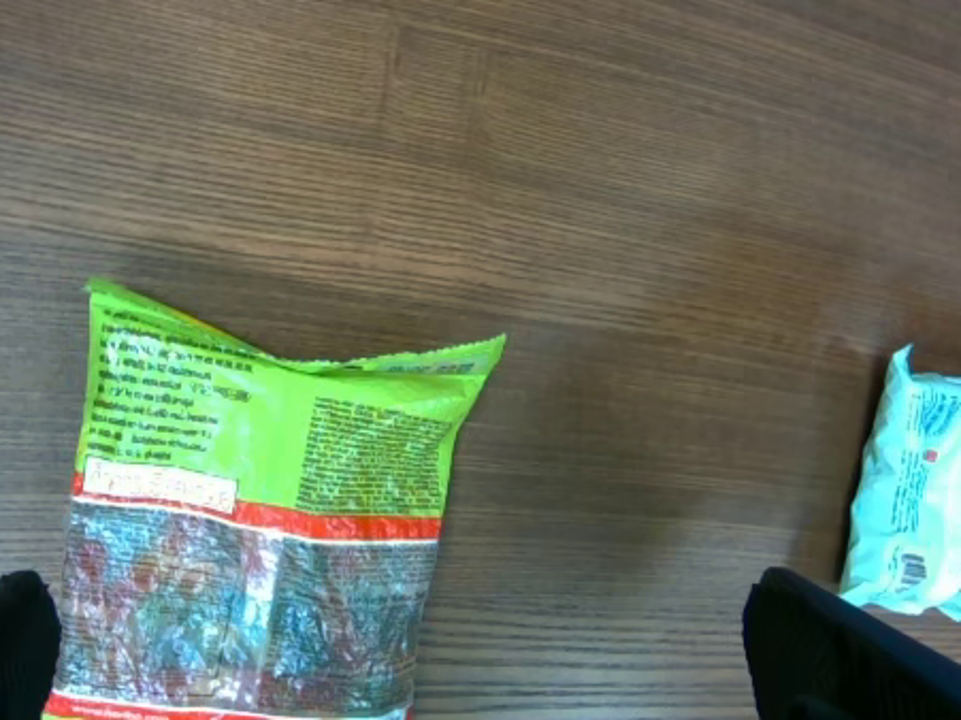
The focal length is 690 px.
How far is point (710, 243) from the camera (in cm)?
30.6
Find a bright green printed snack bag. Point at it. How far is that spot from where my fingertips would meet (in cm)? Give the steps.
Where the fingertips would meet: pixel (397, 609), depth ~ 9.5 cm
Bright green printed snack bag: pixel (263, 461), depth ~ 22.9 cm
Forward = object depth - fingertip depth = 22.9 - 9.5 = 13.4 cm
Right of the fingertips ~ -4.6 cm
Down from the fingertips ~ -0.2 cm
Total distance = sqrt(forward**2 + right**2 + down**2) = sqrt(13.4**2 + (-4.6)**2 + (-0.2)**2) = 14.2 cm
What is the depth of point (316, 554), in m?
0.235
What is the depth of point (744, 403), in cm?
31.5
